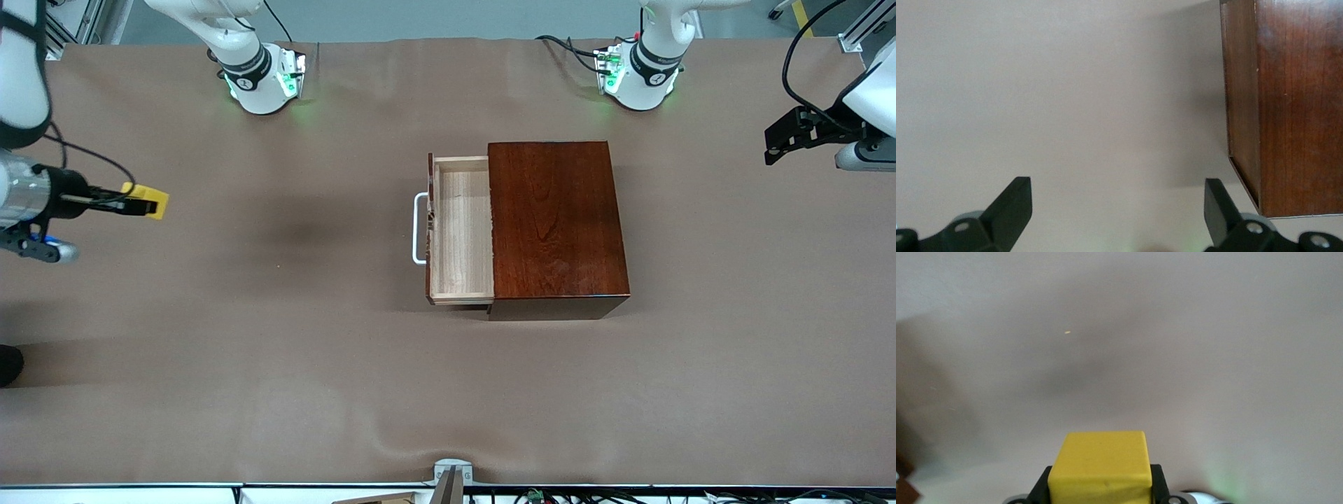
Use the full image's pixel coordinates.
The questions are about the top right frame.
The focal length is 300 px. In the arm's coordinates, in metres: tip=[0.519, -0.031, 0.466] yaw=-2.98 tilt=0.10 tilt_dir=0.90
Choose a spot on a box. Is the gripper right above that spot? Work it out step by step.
Box: pixel (1308, 95)
Spot straight below the gripper: (1147, 77)
Offset right in the picture ≈ 0.230 m
Offset up in the picture ≈ 0.005 m (as if seen from straight overhead; perspective puts the point's pixel below the landing spot)
Picture right, in the arm's axes = (cos(yaw), sin(yaw)) = (cos(-2.98), sin(-2.98)) = (-0.987, -0.161)
Picture up, in the arm's axes = (-sin(yaw), cos(yaw)) = (0.161, -0.987)
Move = offset right · picture right + offset up · picture up = 0.230 · (-0.987, -0.161) + 0.005 · (0.161, -0.987) = (-0.226, -0.042) m
Goal = tip + move = (0.519, -0.031) + (-0.226, -0.042) = (0.293, -0.073) m
Distance to move = √((-0.226)² + (-0.042)²) = 0.230 m
Lined up (within 0.02 m)? 0.230 ≥ 0.02, so no
